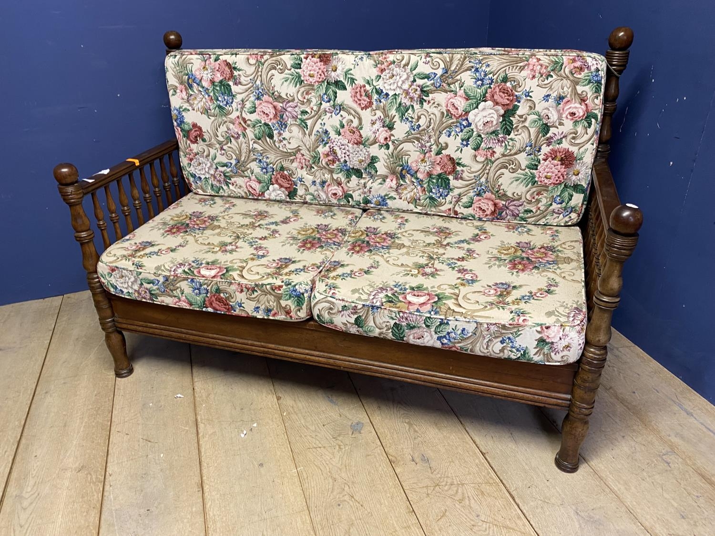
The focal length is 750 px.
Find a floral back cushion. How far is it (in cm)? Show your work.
Location: (394, 128)
Edge pixels: (173, 117), (595, 138)
Apparent span = √((595 − 173)² + (138 − 117)²) = 423 px
Physical span ≈ 117.8 cm
Distance = focal length × physical span ÷ apparent span = 750 × 117.8 ÷ 423 = 208.9 cm
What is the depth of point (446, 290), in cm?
175.8
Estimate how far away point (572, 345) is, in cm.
164.0
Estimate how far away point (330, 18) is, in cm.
243.1
